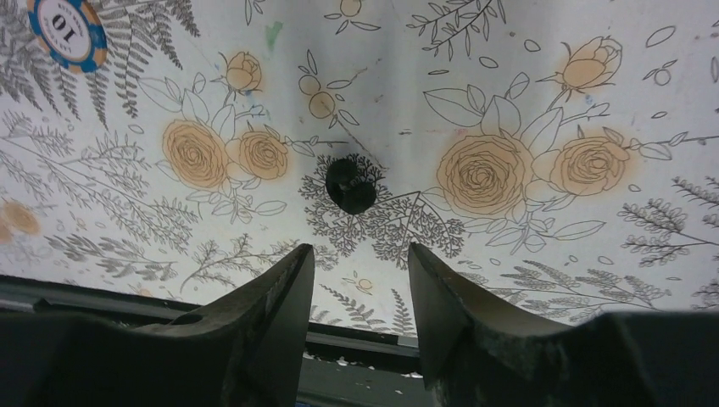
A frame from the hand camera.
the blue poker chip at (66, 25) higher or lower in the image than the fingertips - higher
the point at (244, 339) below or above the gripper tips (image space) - below
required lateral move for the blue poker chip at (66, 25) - left
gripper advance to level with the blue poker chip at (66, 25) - 4 in
